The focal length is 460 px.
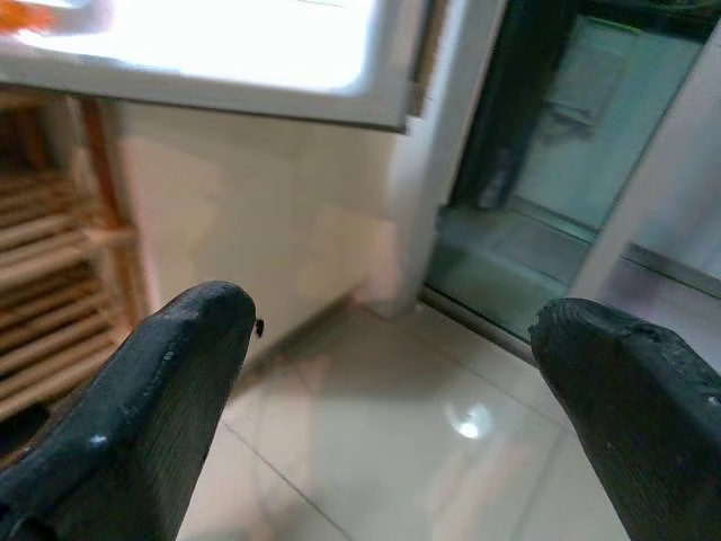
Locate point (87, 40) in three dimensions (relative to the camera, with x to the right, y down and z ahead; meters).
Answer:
(-0.196, -0.162, 0.327)

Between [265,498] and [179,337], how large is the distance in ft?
2.800

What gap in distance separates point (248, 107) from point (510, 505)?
836 millimetres

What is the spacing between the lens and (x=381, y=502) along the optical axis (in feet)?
2.725

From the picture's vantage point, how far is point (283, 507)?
0.804 meters

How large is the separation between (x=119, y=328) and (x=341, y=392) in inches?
18.22

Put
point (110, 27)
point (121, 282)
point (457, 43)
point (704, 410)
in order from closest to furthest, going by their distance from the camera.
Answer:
point (704, 410) → point (110, 27) → point (121, 282) → point (457, 43)

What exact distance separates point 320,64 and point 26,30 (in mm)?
207

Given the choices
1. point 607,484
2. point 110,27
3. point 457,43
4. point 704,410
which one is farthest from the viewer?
point 457,43

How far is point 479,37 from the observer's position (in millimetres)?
836

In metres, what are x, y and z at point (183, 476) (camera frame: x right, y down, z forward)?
(-0.028, 0.033, 0.071)

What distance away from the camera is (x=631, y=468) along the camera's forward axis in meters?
0.073

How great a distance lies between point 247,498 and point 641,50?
1.127m

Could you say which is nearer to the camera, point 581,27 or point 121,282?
point 121,282

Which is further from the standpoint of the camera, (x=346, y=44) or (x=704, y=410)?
(x=346, y=44)

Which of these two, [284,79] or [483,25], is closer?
[284,79]

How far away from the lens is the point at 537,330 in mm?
101

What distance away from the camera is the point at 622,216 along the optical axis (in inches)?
33.82

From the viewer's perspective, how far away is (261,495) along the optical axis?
0.810 meters

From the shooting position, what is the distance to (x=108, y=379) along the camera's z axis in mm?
62

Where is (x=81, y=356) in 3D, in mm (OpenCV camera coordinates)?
(-414, 136, 677)

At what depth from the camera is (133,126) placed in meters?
0.498

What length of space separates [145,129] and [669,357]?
0.548m
